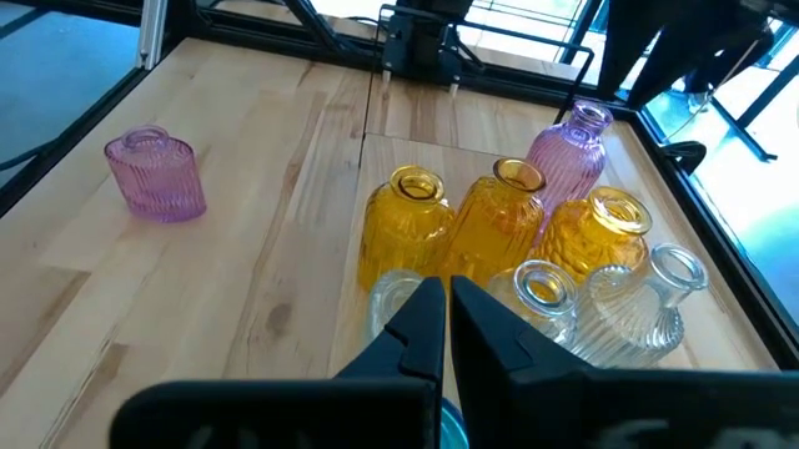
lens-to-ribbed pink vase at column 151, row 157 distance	333mm
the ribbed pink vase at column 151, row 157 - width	67mm
